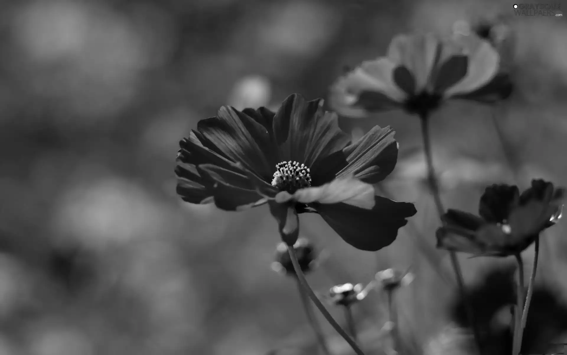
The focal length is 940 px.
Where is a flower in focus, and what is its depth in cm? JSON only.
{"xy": [294, 171], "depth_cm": 28.3}
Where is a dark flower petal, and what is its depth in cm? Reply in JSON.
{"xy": [367, 222], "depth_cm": 25.8}
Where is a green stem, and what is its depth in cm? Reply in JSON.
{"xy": [441, 211], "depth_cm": 31.6}
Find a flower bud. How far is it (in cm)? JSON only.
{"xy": [300, 254], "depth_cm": 32.4}
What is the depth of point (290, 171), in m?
0.282
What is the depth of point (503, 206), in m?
0.262
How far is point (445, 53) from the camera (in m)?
0.327
